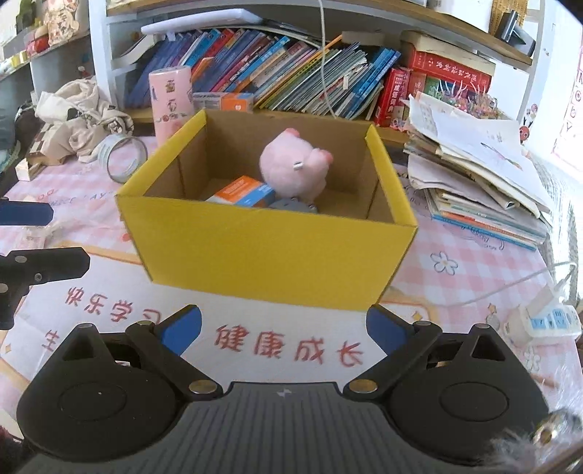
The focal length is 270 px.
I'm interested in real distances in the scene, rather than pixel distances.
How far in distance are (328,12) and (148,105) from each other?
0.50 metres

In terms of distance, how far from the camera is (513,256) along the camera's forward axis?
1.110ft

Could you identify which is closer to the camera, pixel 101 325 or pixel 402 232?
pixel 402 232

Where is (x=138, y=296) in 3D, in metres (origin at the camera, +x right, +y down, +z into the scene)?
(-0.153, 0.057, 0.260)

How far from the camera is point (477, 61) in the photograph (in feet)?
1.22

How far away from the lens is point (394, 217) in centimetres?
21.8

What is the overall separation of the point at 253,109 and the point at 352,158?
30.3 centimetres

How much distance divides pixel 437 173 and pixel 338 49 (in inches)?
13.30

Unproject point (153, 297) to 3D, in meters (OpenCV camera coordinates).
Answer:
(-0.135, 0.057, 0.262)

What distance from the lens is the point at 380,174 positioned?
270 mm

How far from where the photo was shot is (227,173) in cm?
40.7

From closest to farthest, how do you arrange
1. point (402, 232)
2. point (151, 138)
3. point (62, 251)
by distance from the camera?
1. point (62, 251)
2. point (402, 232)
3. point (151, 138)

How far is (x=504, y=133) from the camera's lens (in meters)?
0.39

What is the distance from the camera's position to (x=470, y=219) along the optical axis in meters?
0.36

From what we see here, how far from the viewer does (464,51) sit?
1.208 ft

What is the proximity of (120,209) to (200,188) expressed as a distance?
0.604 ft

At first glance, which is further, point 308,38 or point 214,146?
point 308,38

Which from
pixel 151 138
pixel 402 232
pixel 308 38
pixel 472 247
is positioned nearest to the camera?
pixel 402 232

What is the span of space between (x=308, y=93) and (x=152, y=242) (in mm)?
466

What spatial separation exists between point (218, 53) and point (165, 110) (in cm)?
19.6

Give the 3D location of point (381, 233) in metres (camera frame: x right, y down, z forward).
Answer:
(0.072, -0.008, 0.189)

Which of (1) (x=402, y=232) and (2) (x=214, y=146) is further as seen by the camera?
(2) (x=214, y=146)

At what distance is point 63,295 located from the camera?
247mm
